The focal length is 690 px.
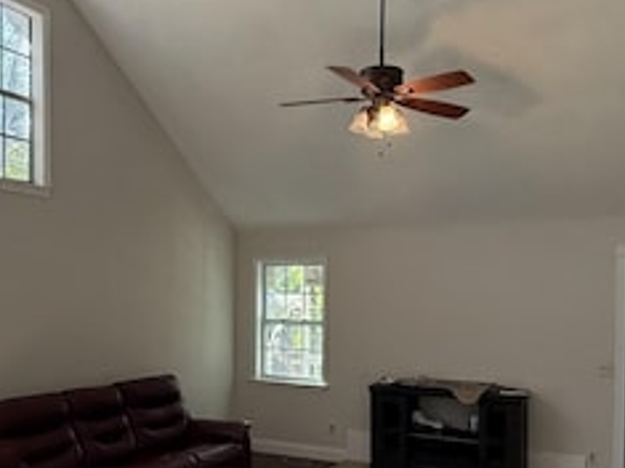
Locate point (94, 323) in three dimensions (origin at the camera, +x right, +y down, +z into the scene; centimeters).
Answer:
(-176, 73, 545)

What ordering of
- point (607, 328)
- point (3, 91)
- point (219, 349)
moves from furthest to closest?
point (219, 349) > point (607, 328) > point (3, 91)

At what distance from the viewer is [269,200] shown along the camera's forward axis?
6.96 metres

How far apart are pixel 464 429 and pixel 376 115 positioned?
352cm

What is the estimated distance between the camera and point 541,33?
4646mm

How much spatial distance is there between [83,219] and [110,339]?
101cm

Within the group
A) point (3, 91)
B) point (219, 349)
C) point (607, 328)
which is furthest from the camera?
point (219, 349)

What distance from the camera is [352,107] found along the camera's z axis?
556 cm

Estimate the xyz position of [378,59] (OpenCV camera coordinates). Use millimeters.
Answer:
(450, -1182, 5006)

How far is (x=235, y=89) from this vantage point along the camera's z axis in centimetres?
569

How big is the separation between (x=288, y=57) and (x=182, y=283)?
8.13 feet

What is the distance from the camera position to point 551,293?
20.4 feet

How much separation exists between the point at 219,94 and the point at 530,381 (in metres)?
3.71

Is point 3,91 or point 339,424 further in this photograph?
point 339,424

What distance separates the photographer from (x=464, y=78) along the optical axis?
371 centimetres

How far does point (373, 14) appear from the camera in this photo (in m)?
4.75

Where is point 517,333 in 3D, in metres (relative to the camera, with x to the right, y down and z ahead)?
(1.86, 0.94, 6.34)

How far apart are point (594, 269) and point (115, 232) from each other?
4.10 m

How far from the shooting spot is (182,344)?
21.5 ft

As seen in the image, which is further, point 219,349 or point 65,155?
point 219,349

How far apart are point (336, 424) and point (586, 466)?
2.38 meters

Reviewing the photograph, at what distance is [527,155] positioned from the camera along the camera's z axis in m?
5.66

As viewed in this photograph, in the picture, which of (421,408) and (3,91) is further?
(421,408)
